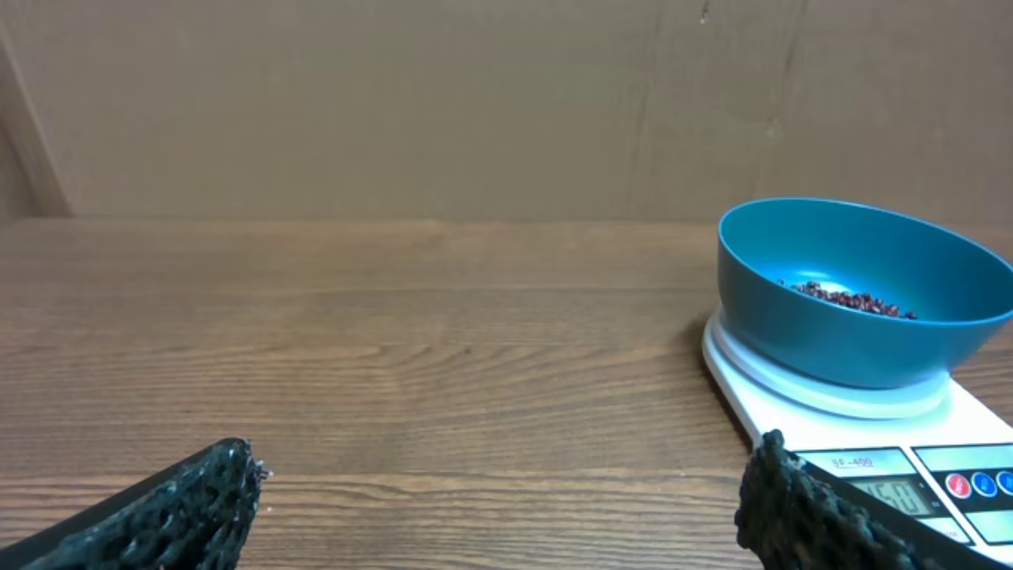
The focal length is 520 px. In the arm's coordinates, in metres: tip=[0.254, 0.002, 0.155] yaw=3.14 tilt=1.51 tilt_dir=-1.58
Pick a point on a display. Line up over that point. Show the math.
Display: at (898, 493)
Spot straight below the gripper: below the picture
Offset right in the picture ≈ 0.212 m
Offset up in the picture ≈ 0.112 m
Picture right, in the arm's axes = (cos(yaw), sin(yaw)) = (cos(3.14), sin(3.14)) = (-1.000, 0.002)
Picture up, in the arm's axes = (-sin(yaw), cos(yaw)) = (-0.002, -1.000)
Move = offset right * picture right + offset up * picture up = 0.212 * (-1.000, 0.002) + 0.112 * (-0.002, -1.000) = (-0.212, -0.112) m
New position = tip + move = (0.254, 0.002) + (-0.212, -0.112) = (0.042, -0.110) m
Distance to move = sqrt((-0.212)^2 + (-0.112)^2) = 0.240 m
Already lined up (within 0.02 m)? 0.240 >= 0.02, so no
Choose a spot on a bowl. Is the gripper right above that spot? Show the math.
Bowl: at (860, 247)
Spot straight below the gripper: below the picture
Offset right in the picture ≈ 0.272 m
Offset up in the picture ≈ 0.284 m
Picture right, in the arm's axes = (cos(yaw), sin(yaw)) = (cos(3.14), sin(3.14)) = (-1.000, 0.002)
Picture up, in the arm's axes = (-sin(yaw), cos(yaw)) = (-0.002, -1.000)
Move = offset right * picture right + offset up * picture up = 0.272 * (-1.000, 0.002) + 0.284 * (-0.002, -1.000) = (-0.273, -0.283) m
New position = tip + move = (0.254, 0.002) + (-0.273, -0.283) = (-0.019, -0.281) m
Distance to move = sqrt((-0.273)^2 + (-0.283)^2) = 0.393 m
Lined up (within 0.02 m)? 0.393 >= 0.02, so no
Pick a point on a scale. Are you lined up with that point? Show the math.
Scale: at (912, 442)
Spot straight below the gripper: below the picture
Offset right in the picture ≈ 0.238 m
Offset up in the picture ≈ 0.142 m
Picture right, in the arm's axes = (cos(yaw), sin(yaw)) = (cos(3.14), sin(3.14)) = (-1.000, 0.002)
Picture up, in the arm's axes = (-sin(yaw), cos(yaw)) = (-0.002, -1.000)
Move = offset right * picture right + offset up * picture up = 0.238 * (-1.000, 0.002) + 0.142 * (-0.002, -1.000) = (-0.238, -0.142) m
New position = tip + move = (0.254, 0.002) + (-0.238, -0.142) = (0.016, -0.140) m
Distance to move = sqrt((-0.238)^2 + (-0.142)^2) = 0.277 m
Lined up (within 0.02 m)? 0.277 >= 0.02, so no
